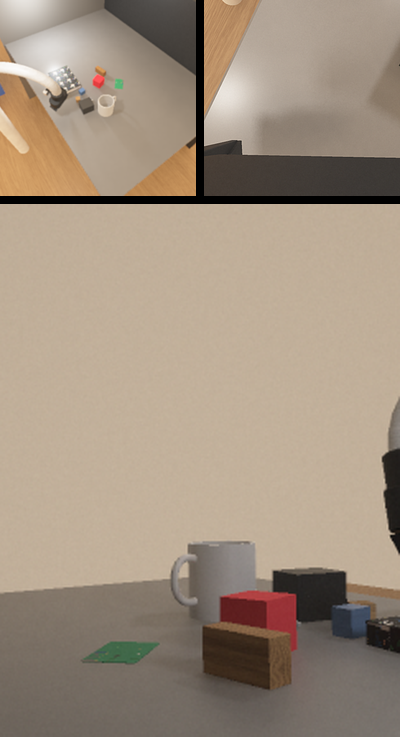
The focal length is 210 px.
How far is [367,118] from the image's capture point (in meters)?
0.171

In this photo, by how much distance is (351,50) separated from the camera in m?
0.167

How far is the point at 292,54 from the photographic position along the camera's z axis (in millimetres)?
161

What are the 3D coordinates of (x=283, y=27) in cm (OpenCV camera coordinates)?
(-1.4, -5.3, 15.9)

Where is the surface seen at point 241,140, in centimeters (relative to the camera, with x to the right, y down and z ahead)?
(-4.6, 3.1, 15.9)

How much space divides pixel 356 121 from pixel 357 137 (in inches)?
0.49

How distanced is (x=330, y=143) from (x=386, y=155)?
0.050 metres

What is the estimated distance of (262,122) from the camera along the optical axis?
0.161 metres

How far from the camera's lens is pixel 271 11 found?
15.8 cm

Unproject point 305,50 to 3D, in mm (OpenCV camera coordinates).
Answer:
(3, -37, 162)

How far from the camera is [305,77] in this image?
163 mm

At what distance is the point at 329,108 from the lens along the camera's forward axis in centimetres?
16.7

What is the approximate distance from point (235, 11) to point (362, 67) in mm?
797

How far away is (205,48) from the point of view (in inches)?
32.51

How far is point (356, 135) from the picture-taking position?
6.71 inches

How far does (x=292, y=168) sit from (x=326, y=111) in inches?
4.77
